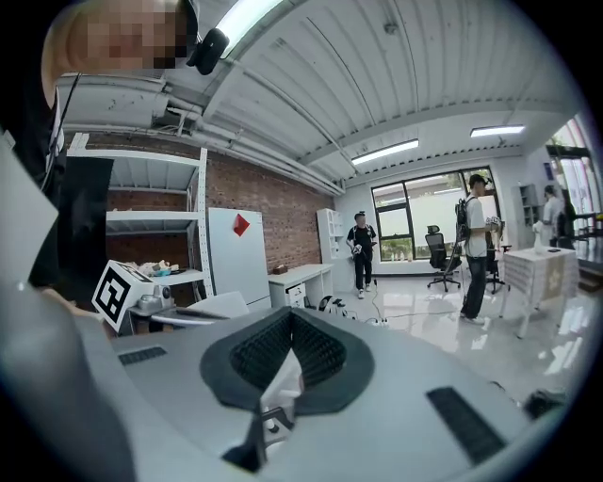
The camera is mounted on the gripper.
Which has the lower depth value, the spot at pixel column 179, row 266 or the spot at pixel column 397, row 259? That's the spot at pixel column 179, row 266.
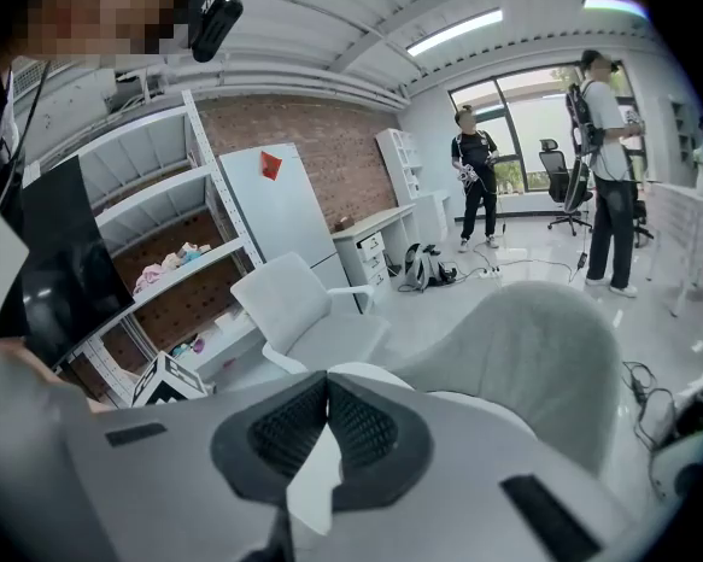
Which has the lower depth value, the spot at pixel column 291, row 124 or the spot at pixel column 291, row 280? That's the spot at pixel column 291, row 280.
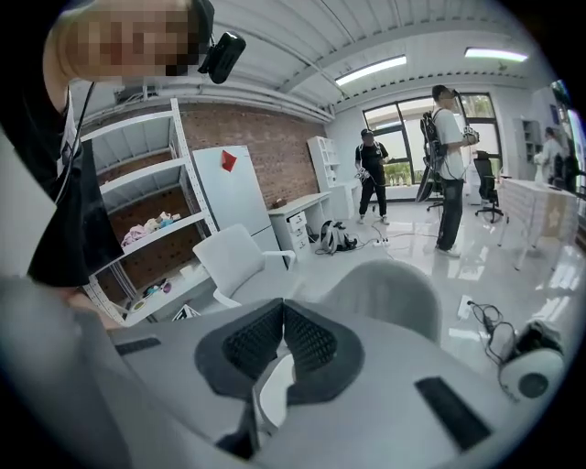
Which has the lower depth value, the spot at pixel column 225, row 136 or the spot at pixel column 232, row 280? That's the spot at pixel column 232, row 280.
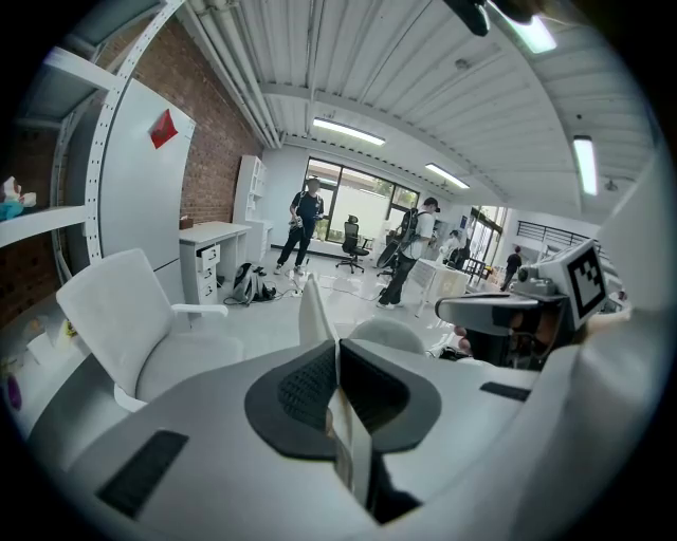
Which has the lower depth value, the spot at pixel column 227, row 292 or the spot at pixel column 266, row 176? That's the spot at pixel column 227, row 292.
